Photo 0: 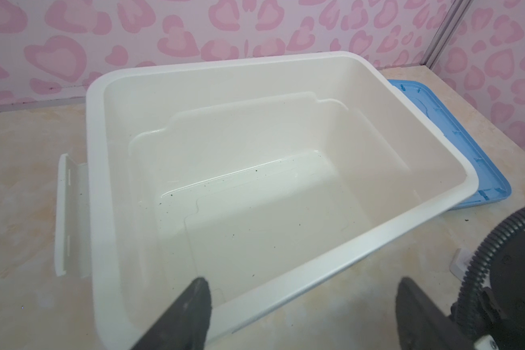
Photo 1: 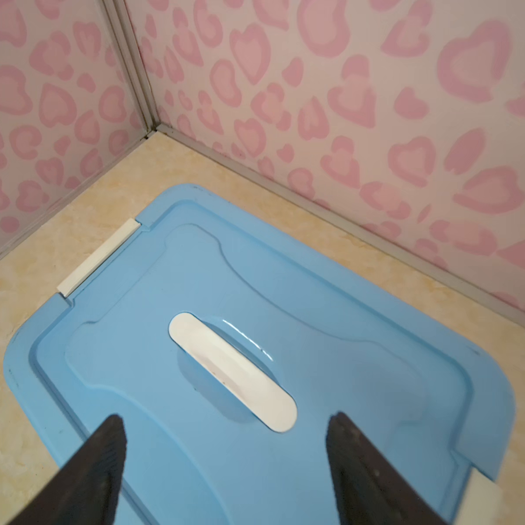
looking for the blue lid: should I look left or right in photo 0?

Right.

